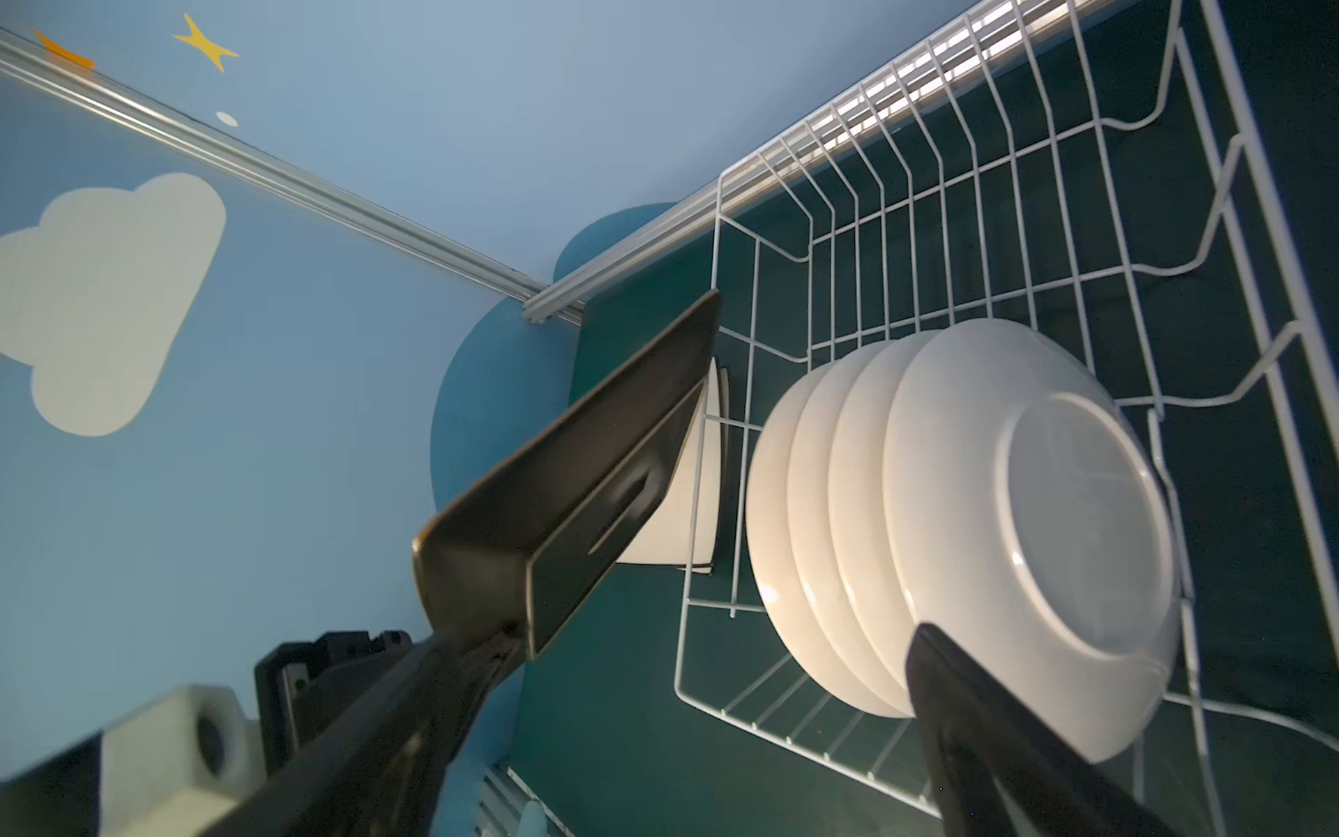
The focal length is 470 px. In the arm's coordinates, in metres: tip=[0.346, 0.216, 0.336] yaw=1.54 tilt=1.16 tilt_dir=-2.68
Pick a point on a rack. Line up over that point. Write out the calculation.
Rack: pixel (881, 123)
Spot straight below the gripper: (1053, 637)
Offset right in the image ≈ 0.010 m (measured parallel to the ground, though from here the point appears left of the landing spot)
Offset up in the image ≈ 0.368 m
Image right, in the arm's axes = (cos(yaw), sin(yaw)) = (cos(1.54), sin(1.54)) = (0.031, 1.000)
Image up, in the arm's axes = (-sin(yaw), cos(yaw)) = (-1.000, 0.031)
Move = offset right · image right + offset up · image up = 0.010 · (0.031, 1.000) + 0.368 · (-1.000, 0.031) = (-0.368, 0.021) m
Target = tip + move = (0.346, 0.216) + (-0.368, 0.021) = (-0.022, 0.237) m
Length of the move = √((-0.368)² + 0.021²) = 0.369 m
Lined up before moving (within 0.02 m)? 0.369 ≥ 0.02, so no
